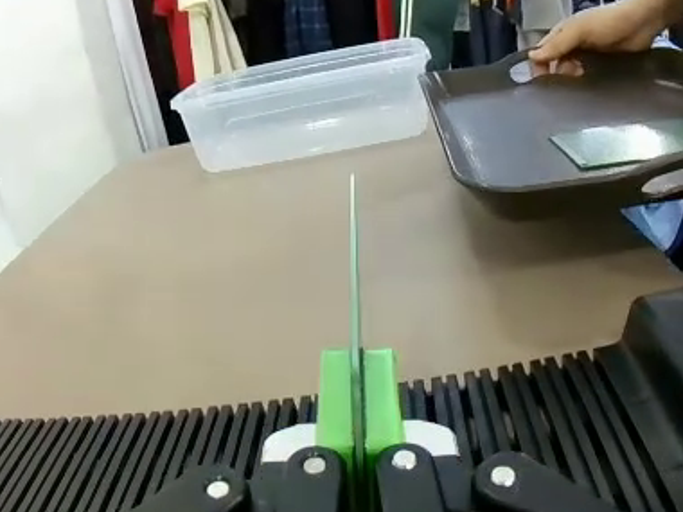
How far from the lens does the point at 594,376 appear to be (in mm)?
284

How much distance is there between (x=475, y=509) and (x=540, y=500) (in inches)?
0.49

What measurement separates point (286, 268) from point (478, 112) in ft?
0.787

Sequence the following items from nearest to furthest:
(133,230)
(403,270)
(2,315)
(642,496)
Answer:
(642,496) < (403,270) < (2,315) < (133,230)

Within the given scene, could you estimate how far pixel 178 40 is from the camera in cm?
206.0

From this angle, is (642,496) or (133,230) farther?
(133,230)

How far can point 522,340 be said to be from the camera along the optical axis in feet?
1.127

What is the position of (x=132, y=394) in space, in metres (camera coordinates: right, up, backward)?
(-0.123, -0.083, -0.363)

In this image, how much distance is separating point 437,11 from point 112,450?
1.791 m

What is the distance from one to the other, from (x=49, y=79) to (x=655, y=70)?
5.910ft

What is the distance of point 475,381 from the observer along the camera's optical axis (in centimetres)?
30.4

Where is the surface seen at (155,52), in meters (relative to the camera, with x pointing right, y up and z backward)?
(-0.682, 0.732, -2.217)

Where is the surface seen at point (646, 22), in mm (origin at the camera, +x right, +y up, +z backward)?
(319, 239, -594)

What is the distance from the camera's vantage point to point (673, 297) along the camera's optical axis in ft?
0.915

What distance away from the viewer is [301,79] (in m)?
0.734

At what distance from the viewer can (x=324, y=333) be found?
1.292 feet

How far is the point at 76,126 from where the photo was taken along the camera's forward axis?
74.98 inches

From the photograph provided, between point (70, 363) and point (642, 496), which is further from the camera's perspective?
point (70, 363)

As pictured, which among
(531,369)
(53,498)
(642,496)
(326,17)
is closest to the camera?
(642,496)

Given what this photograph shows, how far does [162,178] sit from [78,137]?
1.258 metres

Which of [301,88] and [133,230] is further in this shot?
[301,88]

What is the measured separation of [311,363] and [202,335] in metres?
0.092

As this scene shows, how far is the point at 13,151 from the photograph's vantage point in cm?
193.7
